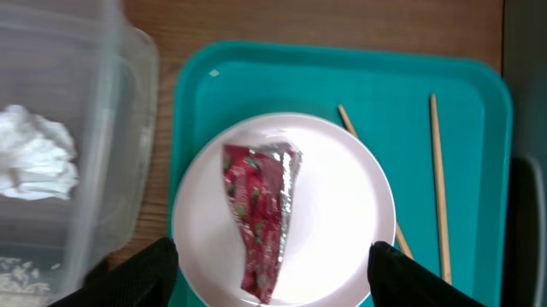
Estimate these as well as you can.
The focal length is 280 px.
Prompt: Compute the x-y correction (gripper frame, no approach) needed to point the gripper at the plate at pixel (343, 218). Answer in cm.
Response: To line the gripper up with the plate at pixel (343, 218) in its own frame, it should move 6.3 centimeters to the right and 9.2 centimeters down.

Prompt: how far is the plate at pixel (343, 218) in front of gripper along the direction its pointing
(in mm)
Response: Something like 130 millimeters.

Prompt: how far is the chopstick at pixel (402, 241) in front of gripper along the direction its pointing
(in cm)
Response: That'd be 12.6 centimeters.

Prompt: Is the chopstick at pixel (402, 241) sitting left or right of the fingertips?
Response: From what I can see, right.

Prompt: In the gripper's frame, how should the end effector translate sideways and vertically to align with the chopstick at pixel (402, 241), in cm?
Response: You'd move 12.1 centimeters to the right and 11.5 centimeters down.

